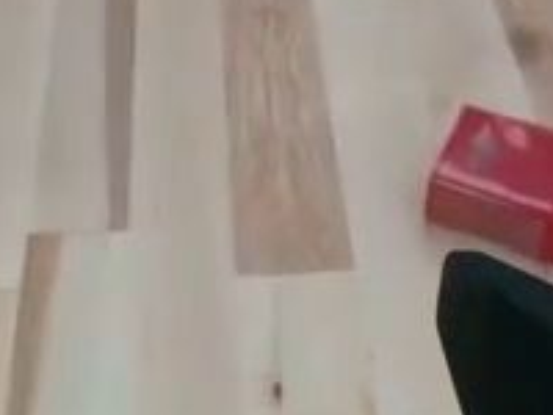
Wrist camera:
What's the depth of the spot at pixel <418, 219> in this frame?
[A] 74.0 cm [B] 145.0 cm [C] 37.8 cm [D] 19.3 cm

C

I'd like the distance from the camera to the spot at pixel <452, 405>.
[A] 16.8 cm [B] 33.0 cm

B

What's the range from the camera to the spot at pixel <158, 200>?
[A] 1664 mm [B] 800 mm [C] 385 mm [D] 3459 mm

C

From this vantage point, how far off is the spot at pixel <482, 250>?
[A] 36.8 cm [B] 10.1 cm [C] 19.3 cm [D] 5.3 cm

A

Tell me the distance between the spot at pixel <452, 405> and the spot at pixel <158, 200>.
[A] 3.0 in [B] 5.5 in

B

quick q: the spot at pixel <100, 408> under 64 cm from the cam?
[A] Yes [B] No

A

